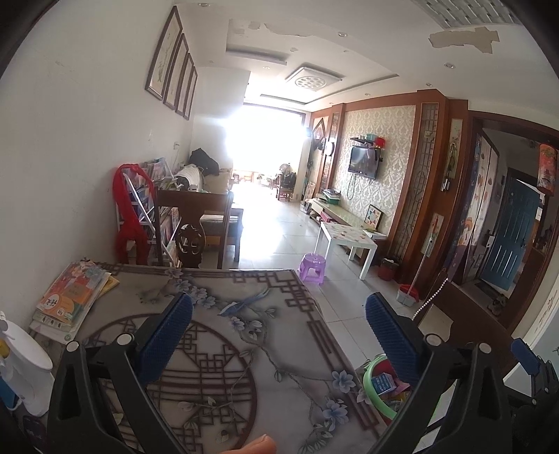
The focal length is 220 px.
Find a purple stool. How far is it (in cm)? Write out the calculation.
Position in the image: (311, 261)
Opposite edges: (309, 281), (315, 253)
Span in the image = √((315 − 309)² + (281 − 253)²) = 29 px
Real span ≈ 28.6 cm
Depth = focal length × real span / span in the image = 220 × 28.6 / 29 = 217.0 cm
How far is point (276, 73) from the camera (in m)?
2.645
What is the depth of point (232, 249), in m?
2.426
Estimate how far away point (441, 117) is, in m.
1.570
